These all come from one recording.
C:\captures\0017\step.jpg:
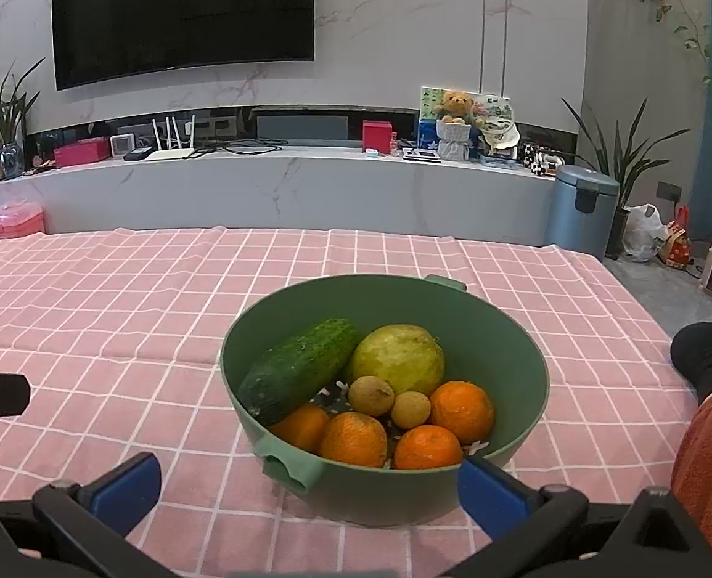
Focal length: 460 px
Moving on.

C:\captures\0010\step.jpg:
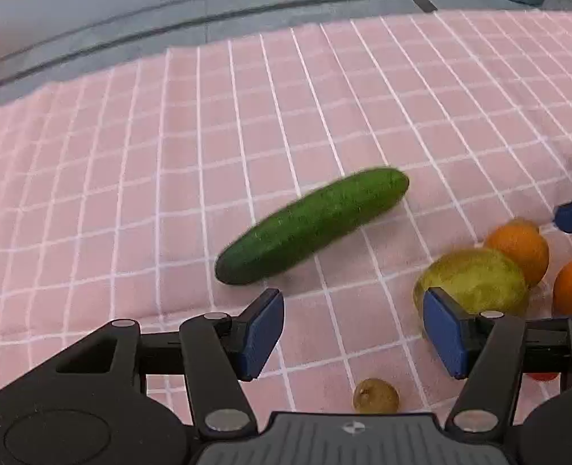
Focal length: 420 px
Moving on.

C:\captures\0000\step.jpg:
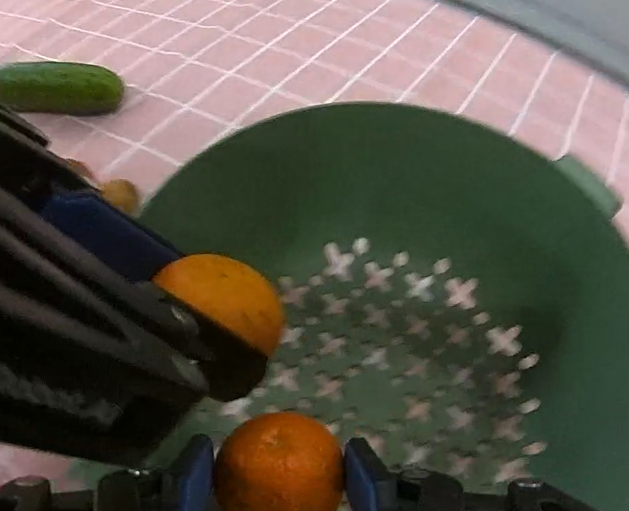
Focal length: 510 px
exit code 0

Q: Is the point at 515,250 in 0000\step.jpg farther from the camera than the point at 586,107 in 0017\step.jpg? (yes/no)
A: no
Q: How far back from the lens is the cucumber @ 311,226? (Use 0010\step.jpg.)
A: 0.284 meters
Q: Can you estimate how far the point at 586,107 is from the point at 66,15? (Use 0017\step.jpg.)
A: 2.338 meters
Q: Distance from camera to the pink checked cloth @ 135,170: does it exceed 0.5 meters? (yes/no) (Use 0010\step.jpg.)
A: no
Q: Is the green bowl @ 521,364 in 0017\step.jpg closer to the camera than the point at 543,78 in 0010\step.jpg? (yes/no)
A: yes
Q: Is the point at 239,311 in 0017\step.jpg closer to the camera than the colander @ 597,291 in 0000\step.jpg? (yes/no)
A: no
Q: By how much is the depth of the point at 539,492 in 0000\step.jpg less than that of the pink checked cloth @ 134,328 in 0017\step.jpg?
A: 0.339 meters
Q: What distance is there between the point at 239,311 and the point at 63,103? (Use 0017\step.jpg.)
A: 2.082 meters
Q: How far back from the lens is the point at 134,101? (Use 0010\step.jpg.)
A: 0.434 meters
